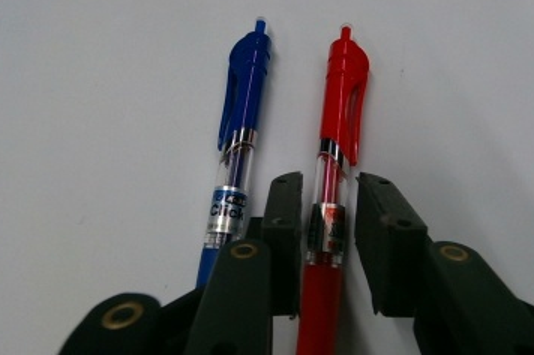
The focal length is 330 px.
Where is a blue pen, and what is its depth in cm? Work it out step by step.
Position in the image: (249, 57)
Edges: (219, 151), (253, 156)
Apparent span = sqrt((253 - 219)**2 + (156 - 151)**2) = 34 px
Real span ~ 1.2 cm
Distance = focal length * real span / apparent span = 330 * 1.2 / 34 = 11.6 cm
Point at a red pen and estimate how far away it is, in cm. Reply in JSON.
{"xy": [348, 63], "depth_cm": 12.3}
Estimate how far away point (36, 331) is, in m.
0.108
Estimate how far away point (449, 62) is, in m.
0.132
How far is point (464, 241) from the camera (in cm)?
10.8
